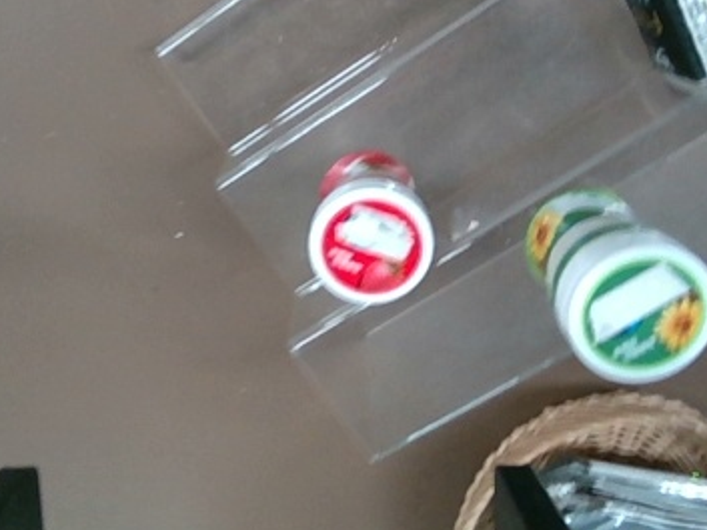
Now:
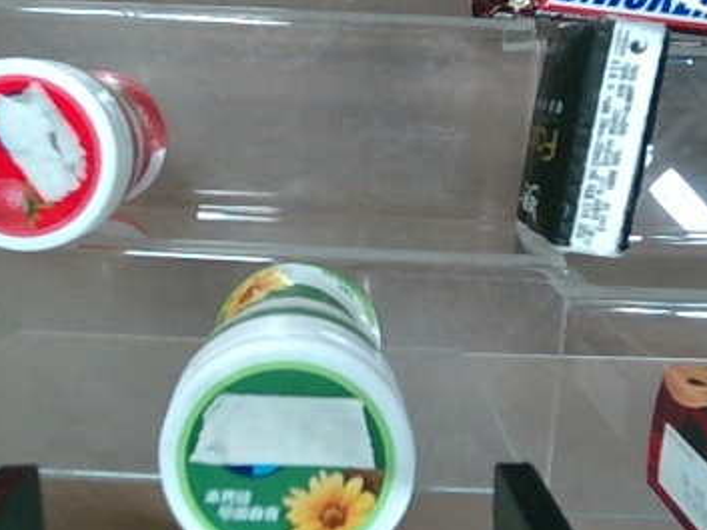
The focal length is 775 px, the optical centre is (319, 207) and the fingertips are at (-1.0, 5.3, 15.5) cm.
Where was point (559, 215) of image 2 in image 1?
[690, 62]
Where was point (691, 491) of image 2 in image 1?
out of view
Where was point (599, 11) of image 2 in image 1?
out of view
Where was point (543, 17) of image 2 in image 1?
out of view
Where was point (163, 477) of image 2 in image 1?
[587, 358]
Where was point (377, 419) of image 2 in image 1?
[675, 264]
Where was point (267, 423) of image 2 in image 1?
[622, 302]
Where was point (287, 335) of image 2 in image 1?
[601, 256]
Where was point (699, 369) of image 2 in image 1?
out of view
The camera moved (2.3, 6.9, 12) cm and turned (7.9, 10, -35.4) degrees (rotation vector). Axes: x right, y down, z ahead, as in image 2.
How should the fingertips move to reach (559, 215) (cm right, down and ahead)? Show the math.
In image 1: (690, 62)
Lens distortion: small
Without the rotation = (690, 62) rotated by (-7.9, -10, 35.4) degrees = (526, 356)
Parallax in y = 356 - 215 = 141 px
Pixels from centre = 356 - 207 = 149 px
Depth = (focal length * move down - pixels from centre * move ahead) / parallax = (775 * 6.9 - 149 * 12) / 141 = (5347.5 - 1788) / 141 = 3559.5 / 141 = 25.2 cm
Right of the camera = (x - centre x) * depth / focal length = (559 - 319) * 25.2 / 775 = 7.8 cm
Down from the camera = (y - centre y) * depth / focal length = (215 - 207) * 25.2 / 775 = 0.3 cm
Offset = (right, down, depth) - fingertips = (7.8, 0.3, 25.2) - (-1.0, 5.3, 15.5) = (8.8, -5.0, 9.7) cm
Would closing now pinch that exact spot? no
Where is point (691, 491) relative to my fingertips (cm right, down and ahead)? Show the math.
In image 1: out of view, so can't triangulate
Depth: about 21.7 cm
Right of the camera: about 10.5 cm
Down from the camera: about 8.1 cm
Offset = (right, down, depth) - fingertips = (10.5, 8.1, 21.7) - (-1.0, 5.3, 15.5) = (11.5, 2.8, 6.2) cm
Would closing now pinch that exact spot? no
